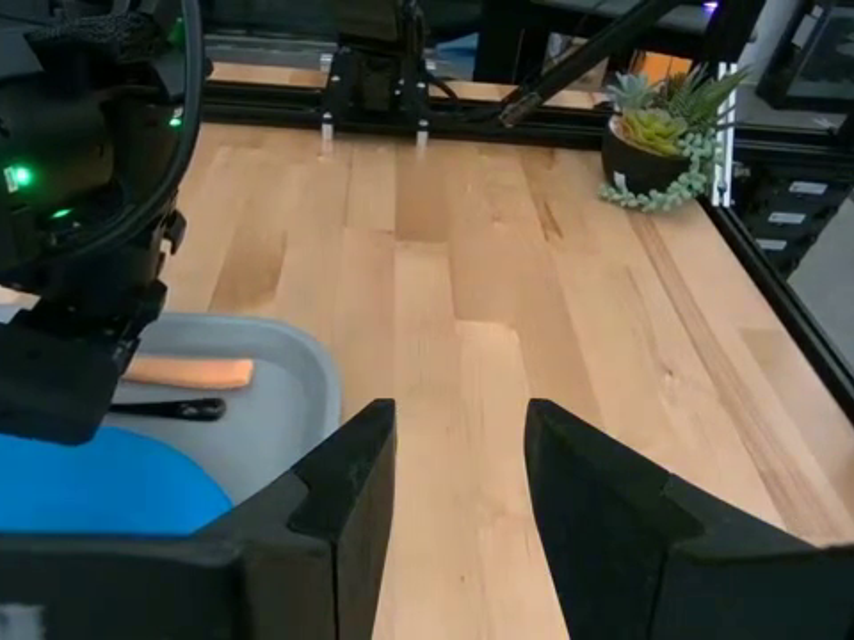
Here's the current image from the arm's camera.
Looking down the gripper's axis, the fingertips are behind the tray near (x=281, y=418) by 23.4 centimeters.
From the hand's current position, the tray is to the left.
